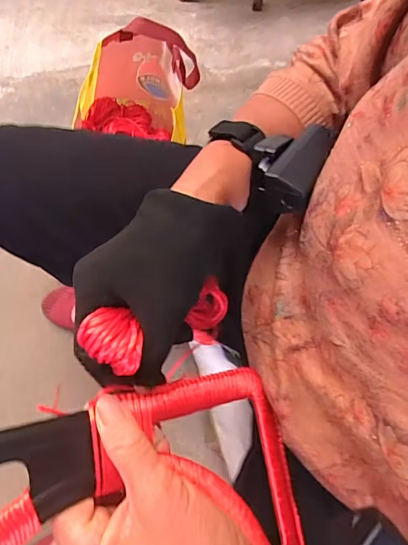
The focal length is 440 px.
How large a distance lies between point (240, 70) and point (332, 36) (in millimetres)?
728

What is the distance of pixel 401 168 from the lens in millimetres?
245

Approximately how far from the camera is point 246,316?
1.292 ft

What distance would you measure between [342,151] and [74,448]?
23.2 centimetres

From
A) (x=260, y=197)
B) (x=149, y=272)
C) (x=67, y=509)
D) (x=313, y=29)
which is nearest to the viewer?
(x=67, y=509)

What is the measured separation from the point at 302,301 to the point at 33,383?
2.152ft

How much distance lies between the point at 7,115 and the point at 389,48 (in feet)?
2.833

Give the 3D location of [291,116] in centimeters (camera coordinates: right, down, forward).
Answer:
(6.6, -12.2, 34.3)

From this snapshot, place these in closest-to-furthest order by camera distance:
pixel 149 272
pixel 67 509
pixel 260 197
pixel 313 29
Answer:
1. pixel 67 509
2. pixel 149 272
3. pixel 260 197
4. pixel 313 29

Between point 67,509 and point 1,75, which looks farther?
point 1,75

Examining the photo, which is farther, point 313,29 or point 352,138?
point 313,29

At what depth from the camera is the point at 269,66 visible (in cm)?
103.4

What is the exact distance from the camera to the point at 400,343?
9.96 inches

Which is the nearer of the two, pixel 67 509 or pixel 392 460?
pixel 67 509

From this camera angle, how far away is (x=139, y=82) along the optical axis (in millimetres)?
801

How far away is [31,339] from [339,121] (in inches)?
28.23

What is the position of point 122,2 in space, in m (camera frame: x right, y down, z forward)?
(-0.205, -0.670, 1.034)

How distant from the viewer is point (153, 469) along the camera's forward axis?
22.4 centimetres

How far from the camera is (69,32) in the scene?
1.008 m

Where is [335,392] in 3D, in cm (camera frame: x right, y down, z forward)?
(8.5, 7.8, 30.4)

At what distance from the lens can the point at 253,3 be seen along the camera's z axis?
3.506ft

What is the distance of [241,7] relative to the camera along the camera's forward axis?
108.7 centimetres
